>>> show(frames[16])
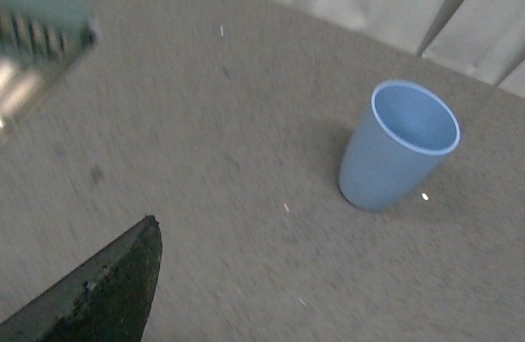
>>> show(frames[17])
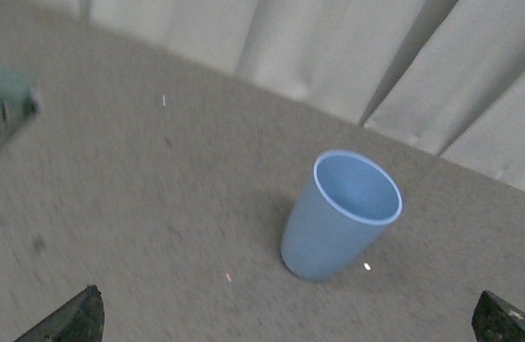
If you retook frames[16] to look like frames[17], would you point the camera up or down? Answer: Up.
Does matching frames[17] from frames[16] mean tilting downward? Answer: No.
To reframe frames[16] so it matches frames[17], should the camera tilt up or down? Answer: Up.
